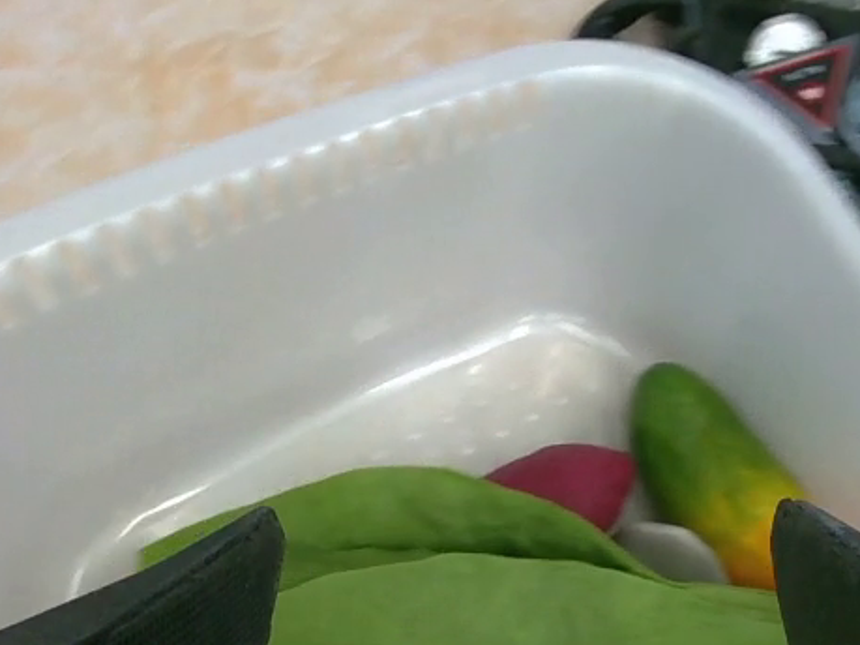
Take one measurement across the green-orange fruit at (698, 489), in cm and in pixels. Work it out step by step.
Physical size ≈ 5.0 cm
Opposite edges: (669, 520), (753, 435)
Apparent size = sqrt((753 - 669)^2 + (520 - 435)^2) = 120 px
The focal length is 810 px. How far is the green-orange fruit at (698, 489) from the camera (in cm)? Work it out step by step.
Distance from the camera = focal length * physical size / apparent size = 810 * 5.0 / 120 = 33.8 cm
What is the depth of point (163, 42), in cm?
43.2
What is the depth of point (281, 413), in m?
0.360
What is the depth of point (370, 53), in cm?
45.6
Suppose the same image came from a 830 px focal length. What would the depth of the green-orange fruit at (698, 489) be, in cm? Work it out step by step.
Distance from the camera = focal length * physical size / apparent size = 830 * 5.0 / 120 = 34.6 cm
